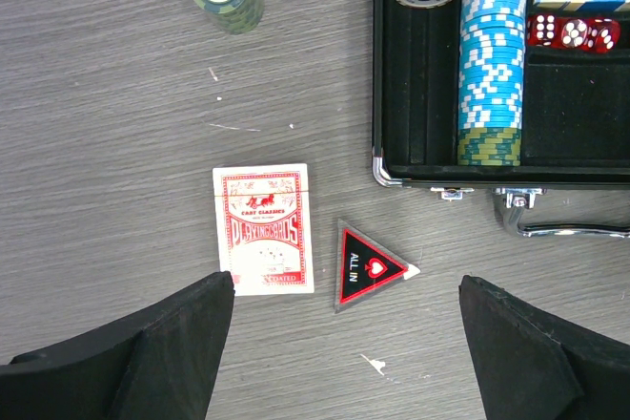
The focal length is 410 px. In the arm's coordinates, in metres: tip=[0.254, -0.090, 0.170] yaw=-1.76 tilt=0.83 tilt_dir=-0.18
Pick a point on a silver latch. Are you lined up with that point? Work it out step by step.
Silver latch: pixel (449, 193)
Where the gripper would land if it went straight down: (348, 246)
Error right in the picture ≈ 0.066 m
Error up in the picture ≈ 0.037 m
Picture right, in the arm's axes = (cos(yaw), sin(yaw)) = (cos(-1.76), sin(-1.76)) = (-0.188, -0.982)
Picture up, in the arm's axes = (-sin(yaw), cos(yaw)) = (0.982, -0.188)
Move = error right × picture right + error up × picture up = 0.066 × (-0.188, -0.982) + 0.037 × (0.982, -0.188) = (0.024, -0.072) m
Target = tip + move = (0.254, -0.090) + (0.024, -0.072) = (0.278, -0.162) m
Distance to move = √(0.024² + (-0.072)²) = 0.076 m
Lined up (within 0.02 m)? 0.076 ≥ 0.02, so no
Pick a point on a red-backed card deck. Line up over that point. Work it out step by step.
Red-backed card deck: pixel (261, 193)
Where the gripper would land if it went straight down: (348, 246)
Error right in the picture ≈ -0.060 m
Error up in the picture ≈ 0.037 m
Picture right, in the arm's axes = (cos(yaw), sin(yaw)) = (cos(-1.76), sin(-1.76)) = (-0.188, -0.982)
Picture up, in the arm's axes = (-sin(yaw), cos(yaw)) = (0.982, -0.188)
Move = error right × picture right + error up × picture up = -0.060 × (-0.188, -0.982) + 0.037 × (0.982, -0.188) = (0.048, 0.052) m
Target = tip + move = (0.254, -0.090) + (0.048, 0.052) = (0.302, -0.038) m
Distance to move = √(0.048² + 0.052²) = 0.071 m
Lined up already (within 0.02 m)? 0.071 ≥ 0.02, so no
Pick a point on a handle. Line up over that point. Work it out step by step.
Handle: pixel (519, 200)
Where the gripper would land if it went straight down: (348, 246)
Error right in the picture ≈ 0.113 m
Error up in the picture ≈ 0.032 m
Picture right, in the arm's axes = (cos(yaw), sin(yaw)) = (cos(-1.76), sin(-1.76)) = (-0.188, -0.982)
Picture up, in the arm's axes = (-sin(yaw), cos(yaw)) = (0.982, -0.188)
Move = error right × picture right + error up × picture up = 0.113 × (-0.188, -0.982) + 0.032 × (0.982, -0.188) = (0.010, -0.117) m
Target = tip + move = (0.254, -0.090) + (0.010, -0.117) = (0.264, -0.207) m
Distance to move = √(0.010² + (-0.117)²) = 0.117 m
Lined up already (within 0.02 m)? 0.117 ≥ 0.02, so no
